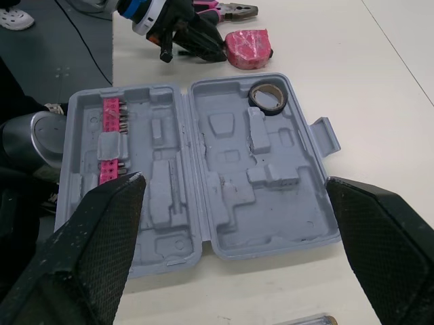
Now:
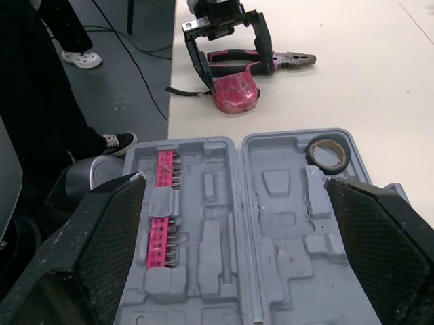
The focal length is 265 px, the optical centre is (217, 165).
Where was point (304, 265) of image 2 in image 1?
[247, 193]
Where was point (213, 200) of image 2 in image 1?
[161, 143]
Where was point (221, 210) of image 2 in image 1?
[170, 151]
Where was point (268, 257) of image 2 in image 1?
[214, 187]
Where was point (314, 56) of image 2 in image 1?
[256, 7]
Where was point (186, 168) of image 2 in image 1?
[133, 115]
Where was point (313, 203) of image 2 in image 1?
[254, 139]
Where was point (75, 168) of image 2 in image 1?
[12, 126]
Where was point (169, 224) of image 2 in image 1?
[118, 166]
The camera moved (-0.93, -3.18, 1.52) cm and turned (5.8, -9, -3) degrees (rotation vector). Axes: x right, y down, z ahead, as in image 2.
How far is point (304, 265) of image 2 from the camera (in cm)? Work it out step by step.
Same point in image 1: (247, 193)
Lens distortion: small
Corrected for the turn = (247, 193) rotated by (-5.8, 9, 3) degrees = (289, 225)
Disparity in y = 225 - 265 = -40 px
Pixels from centre = 225 - 165 = 60 px
Depth = (focal length × move down - pixels from centre × move ahead) / disparity = (265 × (-3.18) - 60 × 1.52) / (-40) = (-842.7 - 91.2) / (-40) = -933.9 / (-40) = 23.3 cm
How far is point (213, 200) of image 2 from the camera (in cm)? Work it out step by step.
Same point in image 1: (161, 143)
Lens distortion: small
Corrected for the turn = (161, 143) rotated by (-5.8, 9, 3) degrees = (204, 168)
Disparity in y = 168 - 200 = -32 px
Pixels from centre = 168 - 165 = 3 px
Depth = (focal length × move down - pixels from centre × move ahead) / disparity = (265 × (-3.18) - 3 × 1.52) / (-32) = (-842.7 - 4.56) / (-32) = -847.26 / (-32) = 26.5 cm
